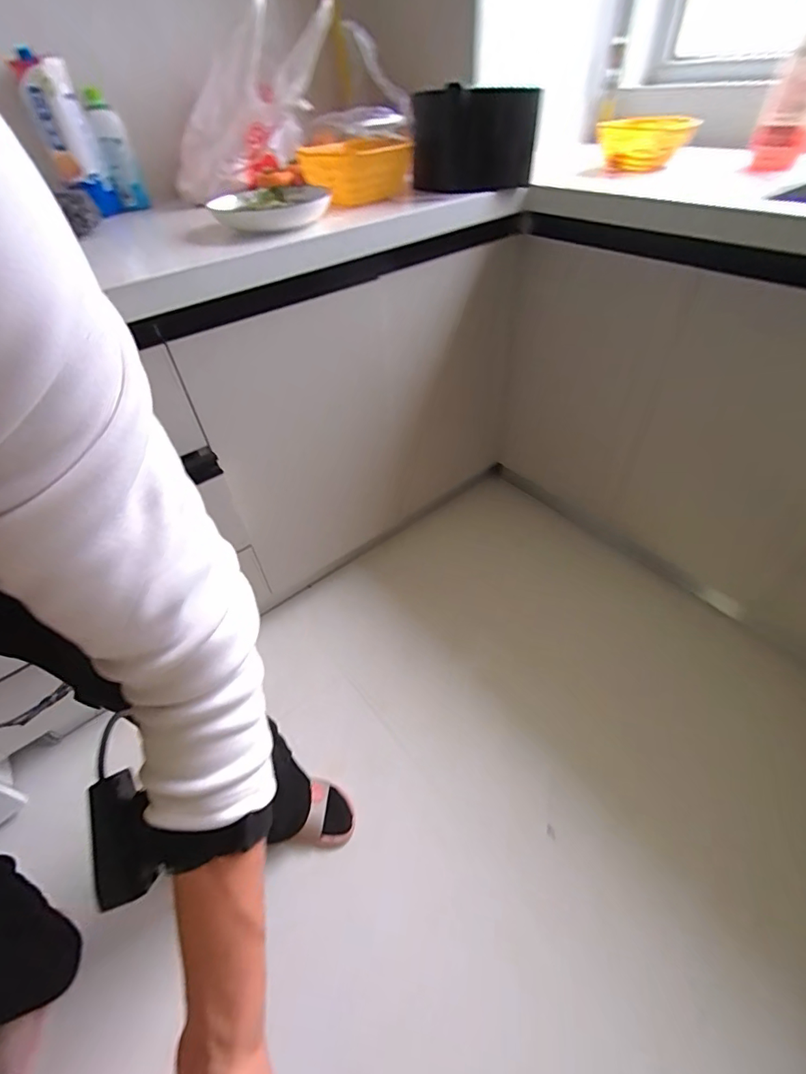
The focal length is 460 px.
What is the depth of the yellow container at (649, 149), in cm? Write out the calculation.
Edge pixels: (596, 130), (701, 123)
Physical size ≈ 22.6 cm
Apparent size = sqrt((701 - 596)^2 + (130 - 123)^2) = 105 px
Distance from the camera = focal length * physical size / apparent size = 460 * 22.6 / 105 = 99.0 cm
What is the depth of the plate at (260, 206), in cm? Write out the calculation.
Edge pixels: (208, 211), (330, 199)
Physical size ≈ 21.0 cm
Apparent size = sqrt((330 - 208)^2 + (211 - 199)^2) = 123 px
Distance from the camera = focal length * physical size / apparent size = 460 * 21.0 / 123 = 78.5 cm
